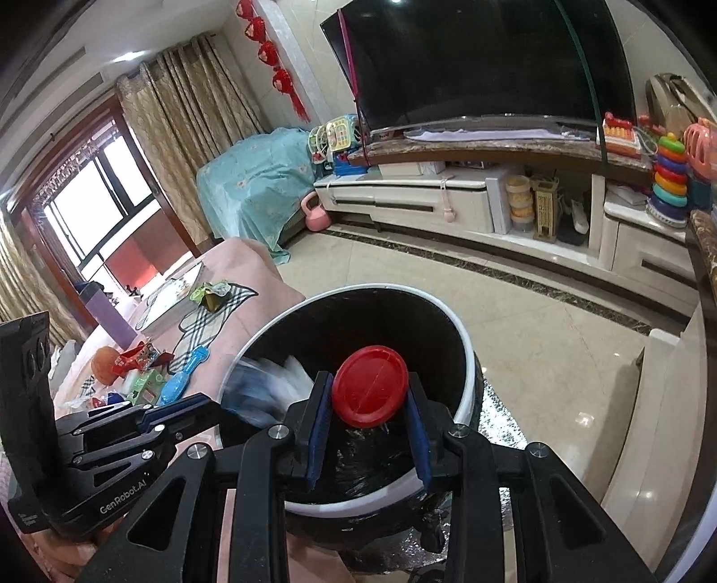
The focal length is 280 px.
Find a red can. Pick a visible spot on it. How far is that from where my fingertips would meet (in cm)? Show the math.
Where the fingertips would meet: at (366, 384), depth ~ 12.9 cm
Red can: at (371, 387), depth ~ 10.6 cm
Forward = object depth - fingertip depth = 10.6 - 12.9 = -2.3 cm
Right of the fingertips ~ 0.2 cm
Down from the fingertips ~ -0.5 cm
Straight-line distance = sqrt(forward**2 + right**2 + down**2) = sqrt((-2.3)**2 + 0.2**2 + (-0.5)**2) = 2.4 cm
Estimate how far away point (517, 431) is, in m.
0.360
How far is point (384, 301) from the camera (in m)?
0.254
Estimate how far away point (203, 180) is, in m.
1.800
